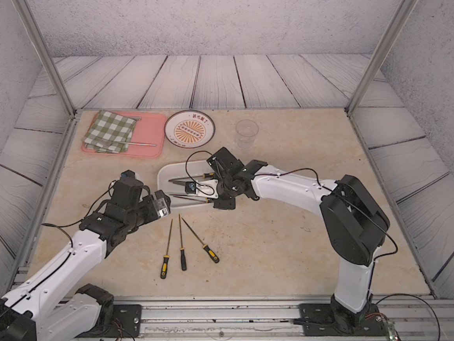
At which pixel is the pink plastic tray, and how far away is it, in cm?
(138, 134), 114.9 cm
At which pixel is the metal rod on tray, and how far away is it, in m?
(129, 143), 1.120 m
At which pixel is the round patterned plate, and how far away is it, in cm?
(188, 128), 116.9 cm
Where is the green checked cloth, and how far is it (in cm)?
(108, 132), 114.5 cm
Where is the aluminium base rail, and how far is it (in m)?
(170, 320), 0.759 m
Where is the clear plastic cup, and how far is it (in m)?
(246, 130), 1.107 m
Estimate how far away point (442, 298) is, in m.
0.824
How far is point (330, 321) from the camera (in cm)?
73.6
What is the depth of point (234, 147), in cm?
111.5
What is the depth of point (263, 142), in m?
1.132
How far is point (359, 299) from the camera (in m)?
0.602
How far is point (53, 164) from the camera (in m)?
1.120
